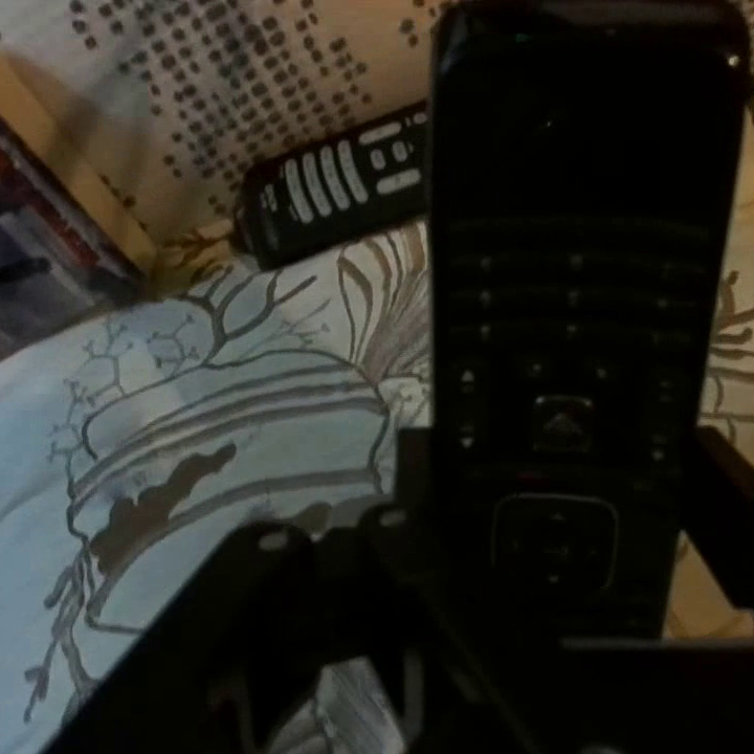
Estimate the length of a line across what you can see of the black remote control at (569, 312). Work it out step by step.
Real size ≈ 5.2 cm
Endpoints: (433, 306), (711, 320)
Size in pixels = √((711 − 433)² + (320 − 306)²) = 278 px
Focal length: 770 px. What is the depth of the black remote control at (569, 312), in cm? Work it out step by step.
Distance from the camera = focal length × real size ÷ size in pixels = 770 × 5.2 ÷ 278 = 14.4 cm
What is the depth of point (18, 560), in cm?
27.6
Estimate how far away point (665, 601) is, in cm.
16.7
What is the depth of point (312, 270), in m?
0.328
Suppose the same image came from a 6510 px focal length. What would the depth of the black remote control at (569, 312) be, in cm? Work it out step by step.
Distance from the camera = focal length × real size ÷ size in pixels = 6510 × 5.2 ÷ 278 = 121.8 cm
